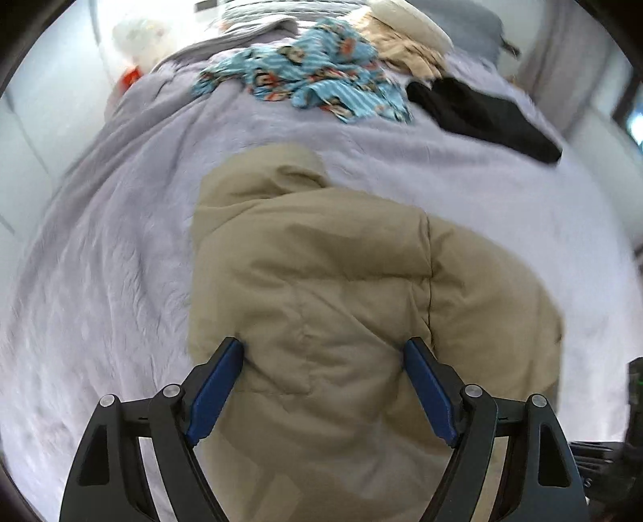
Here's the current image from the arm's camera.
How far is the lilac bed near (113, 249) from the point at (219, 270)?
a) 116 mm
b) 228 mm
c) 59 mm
b) 228 mm
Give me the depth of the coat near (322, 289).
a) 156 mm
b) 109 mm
b) 109 mm
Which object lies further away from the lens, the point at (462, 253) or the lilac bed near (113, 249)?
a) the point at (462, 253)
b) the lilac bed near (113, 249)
b) the lilac bed near (113, 249)
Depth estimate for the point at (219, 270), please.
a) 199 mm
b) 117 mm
b) 117 mm
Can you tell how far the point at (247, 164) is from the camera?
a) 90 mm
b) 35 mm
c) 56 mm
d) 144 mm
d) 144 mm
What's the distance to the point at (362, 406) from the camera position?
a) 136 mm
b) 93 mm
b) 93 mm
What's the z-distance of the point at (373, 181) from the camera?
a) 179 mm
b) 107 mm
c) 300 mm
c) 300 mm
